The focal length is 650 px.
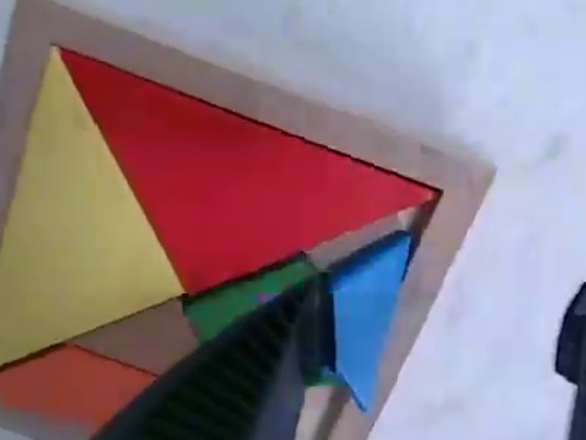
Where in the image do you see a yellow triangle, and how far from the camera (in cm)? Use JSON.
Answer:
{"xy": [83, 237], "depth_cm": 17.0}

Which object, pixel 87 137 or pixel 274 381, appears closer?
pixel 274 381

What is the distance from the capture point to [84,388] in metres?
0.186

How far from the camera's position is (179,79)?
15.2 centimetres

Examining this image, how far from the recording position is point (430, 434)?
0.605ft

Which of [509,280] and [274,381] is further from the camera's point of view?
[509,280]

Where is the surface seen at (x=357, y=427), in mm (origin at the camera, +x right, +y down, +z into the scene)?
(18, 56, 178)

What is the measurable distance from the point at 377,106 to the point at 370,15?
2.1cm

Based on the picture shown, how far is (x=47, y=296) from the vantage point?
0.584 feet

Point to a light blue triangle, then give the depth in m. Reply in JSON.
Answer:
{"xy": [373, 296], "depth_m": 0.161}

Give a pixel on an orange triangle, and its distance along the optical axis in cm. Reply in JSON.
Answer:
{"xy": [68, 382], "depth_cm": 18.6}

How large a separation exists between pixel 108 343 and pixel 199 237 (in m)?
0.041

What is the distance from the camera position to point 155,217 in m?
0.165

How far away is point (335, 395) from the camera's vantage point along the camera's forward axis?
0.601 ft

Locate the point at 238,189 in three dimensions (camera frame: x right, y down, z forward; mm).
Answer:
(-13, -7, 159)

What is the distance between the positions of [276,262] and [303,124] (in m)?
0.036

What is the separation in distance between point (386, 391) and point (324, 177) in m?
0.061

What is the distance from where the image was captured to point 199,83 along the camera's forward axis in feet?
0.498

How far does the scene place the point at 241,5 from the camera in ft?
0.500

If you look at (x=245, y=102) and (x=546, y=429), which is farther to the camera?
(x=546, y=429)

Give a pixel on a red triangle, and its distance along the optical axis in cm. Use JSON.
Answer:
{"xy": [237, 193], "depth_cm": 15.9}
